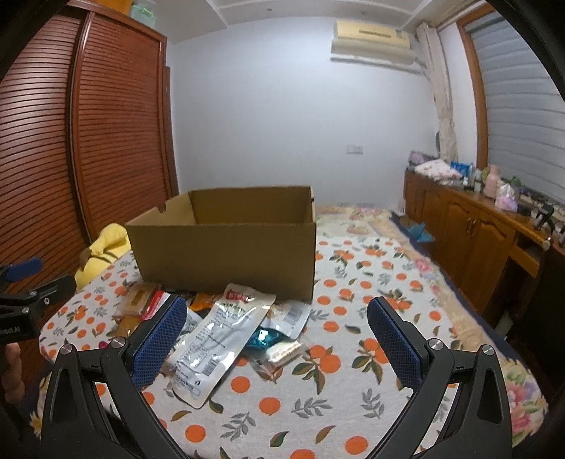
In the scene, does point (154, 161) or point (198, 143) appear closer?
point (154, 161)

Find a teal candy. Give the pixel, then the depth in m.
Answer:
(265,337), 0.233 m

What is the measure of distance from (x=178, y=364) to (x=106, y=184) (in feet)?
3.23

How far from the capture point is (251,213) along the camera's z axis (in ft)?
1.69

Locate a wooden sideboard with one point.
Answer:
(477, 233)

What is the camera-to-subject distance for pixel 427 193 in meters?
1.58

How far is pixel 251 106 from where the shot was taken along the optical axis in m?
1.92

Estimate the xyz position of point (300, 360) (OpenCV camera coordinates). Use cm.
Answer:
(2.7, 14.4, 21.7)

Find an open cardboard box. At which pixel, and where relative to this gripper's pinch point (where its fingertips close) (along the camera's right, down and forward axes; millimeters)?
(226, 254), offset (-70, -8, 163)

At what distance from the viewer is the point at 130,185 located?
3.126 ft

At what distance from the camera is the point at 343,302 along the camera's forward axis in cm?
30.6

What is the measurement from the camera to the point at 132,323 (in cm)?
22.6

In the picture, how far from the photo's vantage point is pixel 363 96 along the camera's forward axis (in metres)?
1.75

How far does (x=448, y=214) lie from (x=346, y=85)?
60.80 inches

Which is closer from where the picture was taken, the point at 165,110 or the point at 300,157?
the point at 165,110

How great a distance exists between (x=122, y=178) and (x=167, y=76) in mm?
1699

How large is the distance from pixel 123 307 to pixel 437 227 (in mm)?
1985

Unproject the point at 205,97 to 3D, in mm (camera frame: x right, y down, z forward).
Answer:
(-754, -1453, 1895)

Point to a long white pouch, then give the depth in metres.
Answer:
[221,335], 0.222 metres

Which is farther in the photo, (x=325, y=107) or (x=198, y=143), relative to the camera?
(x=198, y=143)

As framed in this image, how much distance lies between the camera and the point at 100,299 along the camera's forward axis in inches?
11.89
